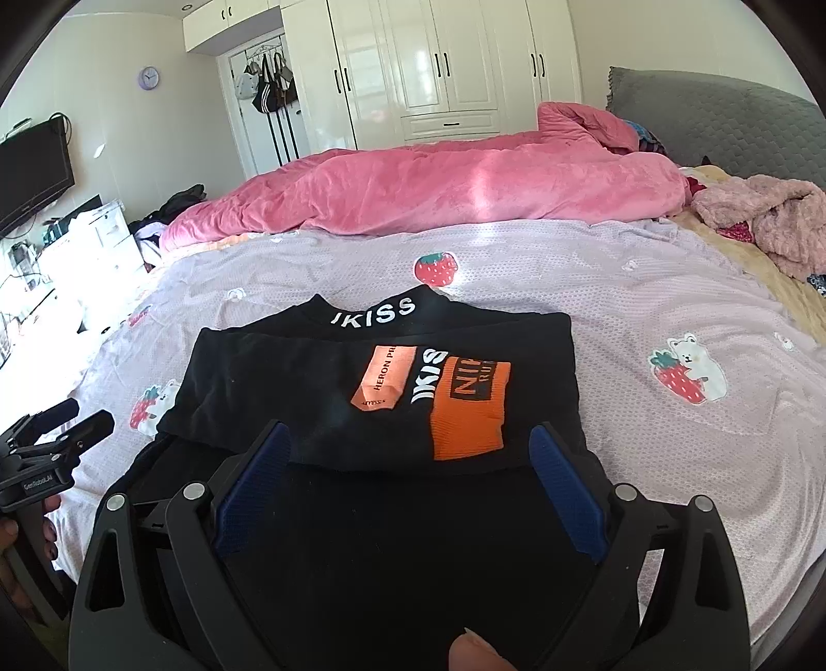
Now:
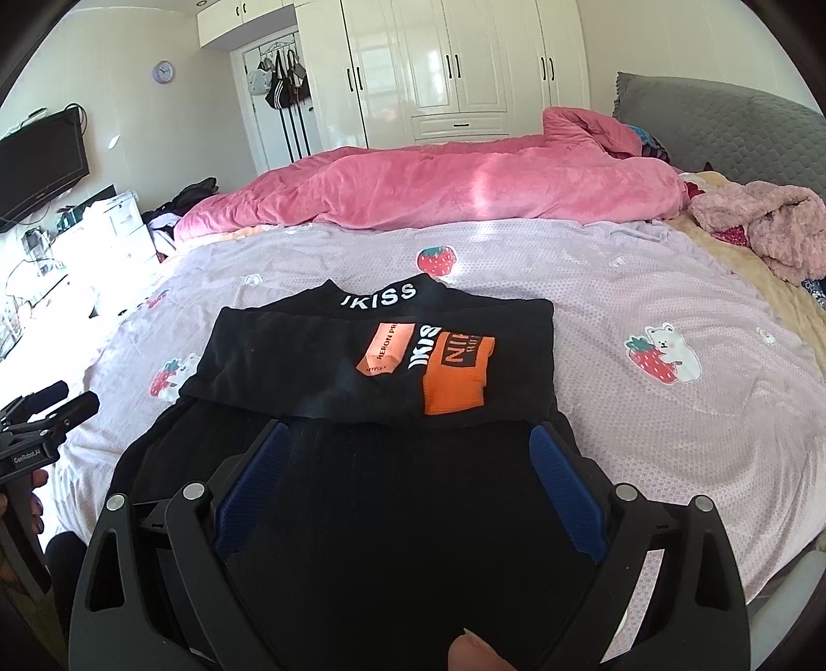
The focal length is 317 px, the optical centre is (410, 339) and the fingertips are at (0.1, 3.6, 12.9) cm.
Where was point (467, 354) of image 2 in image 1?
[480, 385]
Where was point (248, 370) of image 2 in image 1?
[228, 404]
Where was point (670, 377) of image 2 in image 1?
[698, 397]
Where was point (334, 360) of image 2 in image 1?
[325, 392]
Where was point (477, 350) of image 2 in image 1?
[492, 379]
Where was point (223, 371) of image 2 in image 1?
[202, 405]
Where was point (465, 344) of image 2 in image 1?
[477, 372]
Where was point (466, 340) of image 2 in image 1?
[478, 367]
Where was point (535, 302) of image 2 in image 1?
[551, 317]
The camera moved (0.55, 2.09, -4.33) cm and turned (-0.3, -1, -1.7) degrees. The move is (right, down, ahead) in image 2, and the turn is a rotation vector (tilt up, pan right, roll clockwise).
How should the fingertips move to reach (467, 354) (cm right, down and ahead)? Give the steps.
In image 1: (480, 385)
Lens distortion: small
Without the rotation = (480, 385) rotated by (0.3, 1, 1.7) degrees = (484, 386)
Shift in y = 386 - 354 = 32 px
Pixels from centre = 386 - 339 = 47 px
Depth = (focal length * move down - pixels from centre * move ahead) / shift = (317 * 2.09 - 47 * (-4.33)) / 32 = (662.53 - (-203.51)) / 32 = 866.04 / 32 = 27.1 cm
Right of the camera = (x - centre x) * depth / focal length = (467 - 410) * 27.1 / 317 = 4.9 cm
Down from the camera = (y - centre y) * depth / focal length = (354 - 339) * 27.1 / 317 = 1.3 cm
Offset = (right, down, depth) - fingertips = (4.9, 1.3, 27.1) - (0.1, 3.6, 12.9) = (4.8, -2.3, 14.2) cm
Between the fingers? no
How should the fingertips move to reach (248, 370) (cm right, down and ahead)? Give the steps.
In image 1: (228, 404)
Lens distortion: too large to triangulate
Depth ~ 29.5 cm
Right of the camera ~ -16.7 cm
Down from the camera ~ 3.2 cm
Offset = (right, down, depth) - fingertips = (-16.7, 3.2, 29.5) - (0.1, 3.6, 12.9) = (-16.8, -0.4, 16.6) cm
Between the fingers? no
